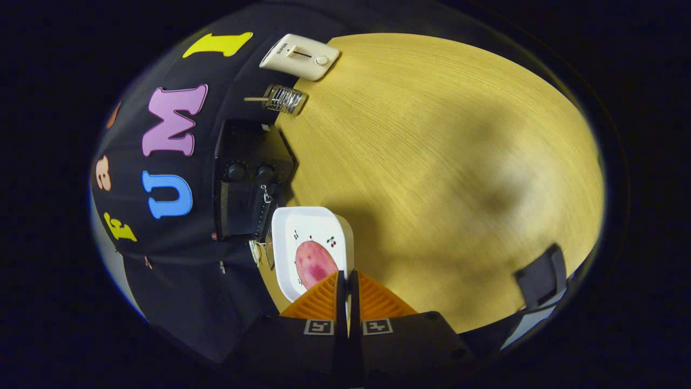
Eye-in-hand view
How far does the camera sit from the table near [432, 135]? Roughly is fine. The table near [432, 135] sits about 20cm away.
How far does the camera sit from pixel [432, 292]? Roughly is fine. Pixel [432, 292] sits about 19cm away.
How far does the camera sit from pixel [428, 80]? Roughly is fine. Pixel [428, 80] sits about 19cm away.
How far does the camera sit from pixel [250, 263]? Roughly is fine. Pixel [250, 263] sits about 101cm away.
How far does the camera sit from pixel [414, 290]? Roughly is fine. Pixel [414, 290] sits about 21cm away.
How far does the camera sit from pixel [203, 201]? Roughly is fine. Pixel [203, 201] sits about 70cm away.
